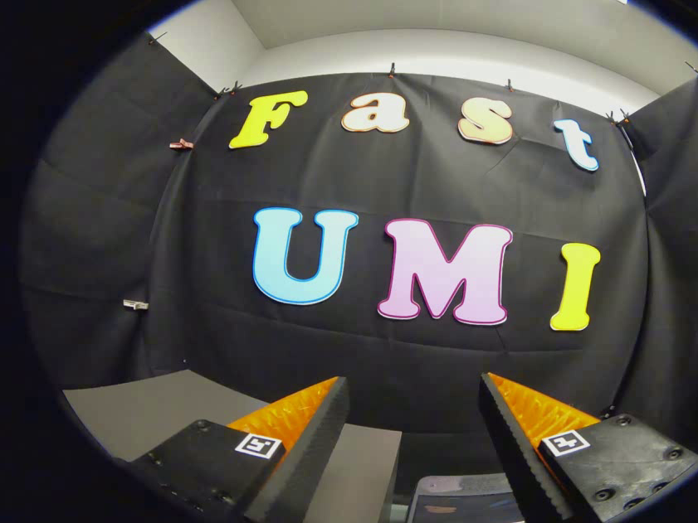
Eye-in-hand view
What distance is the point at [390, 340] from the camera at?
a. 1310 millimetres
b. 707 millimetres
b
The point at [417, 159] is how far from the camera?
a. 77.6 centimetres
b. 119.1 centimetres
a
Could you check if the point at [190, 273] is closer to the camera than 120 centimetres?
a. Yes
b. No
a
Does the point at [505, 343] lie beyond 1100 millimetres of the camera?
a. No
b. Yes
a
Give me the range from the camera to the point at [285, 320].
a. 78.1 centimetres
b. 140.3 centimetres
a
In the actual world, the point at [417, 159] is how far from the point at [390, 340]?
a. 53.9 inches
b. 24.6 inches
b
